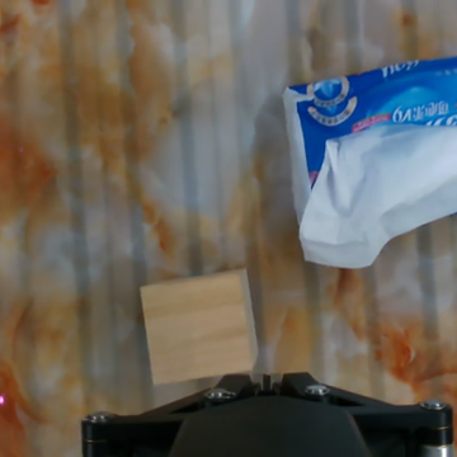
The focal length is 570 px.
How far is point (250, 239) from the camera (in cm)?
40.2
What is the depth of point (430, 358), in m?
0.397
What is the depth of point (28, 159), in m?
0.406
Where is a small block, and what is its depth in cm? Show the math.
Position in the image: (197, 309)
Endpoints: (146, 334), (251, 319)
Size in the image = √((251 - 146)² + (334 - 319)²) = 106 px
Physical size ≈ 6.4 cm
Distance from the camera = focal length · physical size / size in the image = 570 · 6.4 / 106 = 34.4 cm
